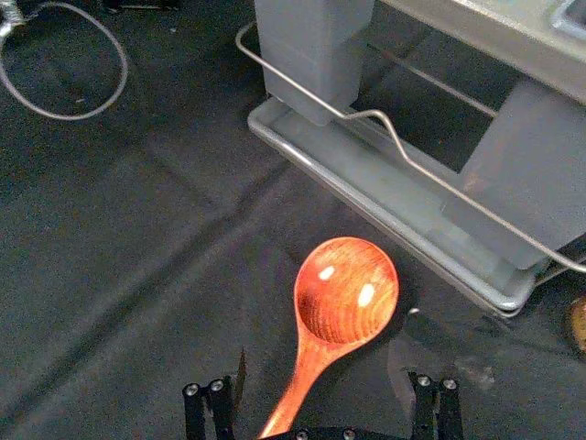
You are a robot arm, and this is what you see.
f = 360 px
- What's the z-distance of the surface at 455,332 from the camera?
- 0.228 meters
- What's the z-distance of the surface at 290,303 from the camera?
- 0.239 meters
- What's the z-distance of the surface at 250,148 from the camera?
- 0.299 meters
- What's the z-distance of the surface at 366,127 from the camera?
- 0.288 meters
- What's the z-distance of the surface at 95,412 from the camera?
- 0.214 meters
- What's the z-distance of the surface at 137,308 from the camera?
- 0.242 meters
